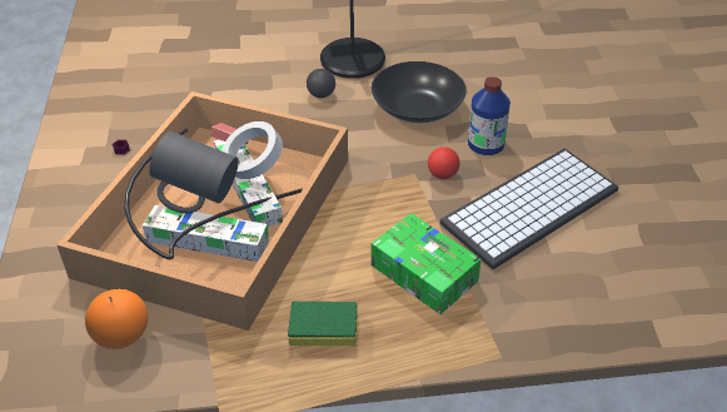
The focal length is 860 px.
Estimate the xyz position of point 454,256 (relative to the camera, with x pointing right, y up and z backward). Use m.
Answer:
(0.139, -0.076, -1.310)

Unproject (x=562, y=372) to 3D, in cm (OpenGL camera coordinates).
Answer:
(28.3, -23.7, -122.2)

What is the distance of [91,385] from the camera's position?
1220 mm

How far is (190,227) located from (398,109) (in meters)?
0.500

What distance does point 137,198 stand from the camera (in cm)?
146.8

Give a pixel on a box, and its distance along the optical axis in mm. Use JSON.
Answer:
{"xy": [208, 234], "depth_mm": 1363}

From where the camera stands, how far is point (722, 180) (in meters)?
1.503

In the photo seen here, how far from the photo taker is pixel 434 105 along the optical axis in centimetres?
165.7

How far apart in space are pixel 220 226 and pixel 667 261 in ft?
2.350

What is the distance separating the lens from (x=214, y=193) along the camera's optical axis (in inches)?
53.59

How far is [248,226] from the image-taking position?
4.513ft

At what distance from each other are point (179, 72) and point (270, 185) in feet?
1.304

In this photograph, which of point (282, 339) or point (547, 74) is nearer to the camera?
point (282, 339)

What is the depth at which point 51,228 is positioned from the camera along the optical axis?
4.709 feet

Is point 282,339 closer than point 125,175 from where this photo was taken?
Yes

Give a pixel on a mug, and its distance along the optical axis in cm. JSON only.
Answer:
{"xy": [192, 170], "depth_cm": 135.6}

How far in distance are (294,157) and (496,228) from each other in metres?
0.391

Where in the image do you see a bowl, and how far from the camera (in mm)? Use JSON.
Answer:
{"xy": [418, 92], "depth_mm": 1688}

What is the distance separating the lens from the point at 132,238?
4.635ft
